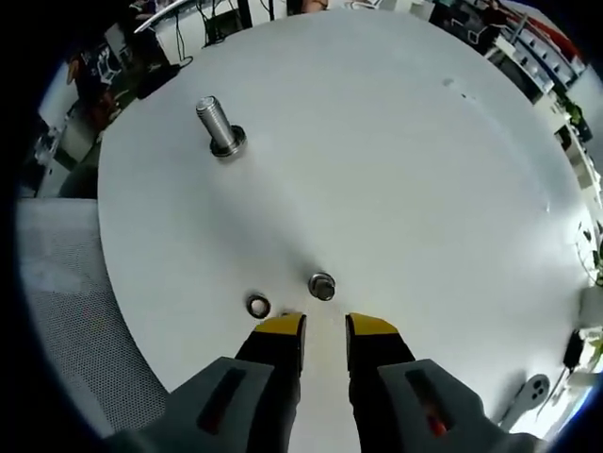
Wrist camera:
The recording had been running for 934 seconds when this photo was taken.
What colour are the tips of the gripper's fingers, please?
The tips of the gripper's fingers are yellow.
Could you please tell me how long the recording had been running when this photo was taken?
The recording had been running for 934 seconds.
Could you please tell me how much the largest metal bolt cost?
I can't tell from the photo.
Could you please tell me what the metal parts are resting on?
A round table
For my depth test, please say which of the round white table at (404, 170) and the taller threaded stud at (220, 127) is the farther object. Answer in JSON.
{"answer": "round white table"}
